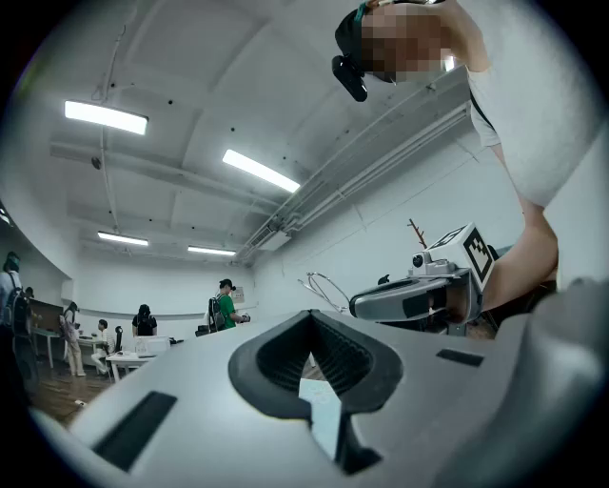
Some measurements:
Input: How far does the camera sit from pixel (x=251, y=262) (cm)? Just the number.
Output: 521.1
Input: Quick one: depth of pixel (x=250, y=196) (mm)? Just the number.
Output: 2854
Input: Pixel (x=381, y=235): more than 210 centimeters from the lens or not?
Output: Yes.
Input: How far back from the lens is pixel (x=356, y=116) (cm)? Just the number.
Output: 205.2
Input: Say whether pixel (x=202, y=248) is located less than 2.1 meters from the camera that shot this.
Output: No.
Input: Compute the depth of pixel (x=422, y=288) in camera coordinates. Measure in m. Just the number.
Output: 0.113
